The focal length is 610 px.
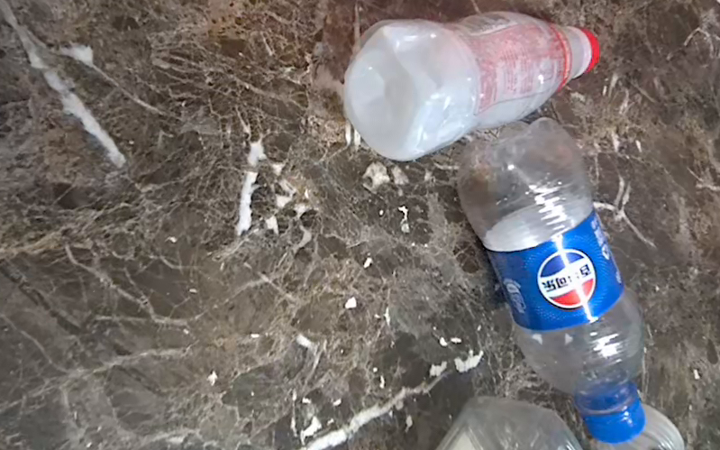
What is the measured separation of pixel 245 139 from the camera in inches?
10.14

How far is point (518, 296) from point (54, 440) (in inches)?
8.35

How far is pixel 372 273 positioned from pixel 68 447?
5.58 inches

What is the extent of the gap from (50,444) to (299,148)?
0.142 metres

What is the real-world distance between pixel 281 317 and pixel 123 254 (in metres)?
0.071

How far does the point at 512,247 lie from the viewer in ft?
0.989

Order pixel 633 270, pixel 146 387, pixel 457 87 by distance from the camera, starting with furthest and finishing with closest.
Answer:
pixel 633 270
pixel 457 87
pixel 146 387

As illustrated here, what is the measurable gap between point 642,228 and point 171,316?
34.8cm

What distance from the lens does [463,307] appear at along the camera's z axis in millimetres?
328

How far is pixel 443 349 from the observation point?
0.317 meters

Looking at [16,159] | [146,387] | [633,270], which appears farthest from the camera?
[633,270]

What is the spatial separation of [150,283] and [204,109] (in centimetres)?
6.9

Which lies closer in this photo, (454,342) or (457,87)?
(457,87)

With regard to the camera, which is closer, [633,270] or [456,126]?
[456,126]

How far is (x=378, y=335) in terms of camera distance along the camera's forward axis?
292mm

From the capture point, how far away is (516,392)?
348 millimetres

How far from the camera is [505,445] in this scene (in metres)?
0.290

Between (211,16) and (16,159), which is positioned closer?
(16,159)

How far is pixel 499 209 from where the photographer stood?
0.970 ft

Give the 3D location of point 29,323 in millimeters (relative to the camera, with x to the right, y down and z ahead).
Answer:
(-111, 30, 203)

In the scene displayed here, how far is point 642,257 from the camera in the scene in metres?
0.442

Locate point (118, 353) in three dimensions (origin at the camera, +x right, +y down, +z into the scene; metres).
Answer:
(-0.087, 0.042, 0.221)

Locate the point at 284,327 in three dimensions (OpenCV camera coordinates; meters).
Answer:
(-0.033, 0.039, 0.262)
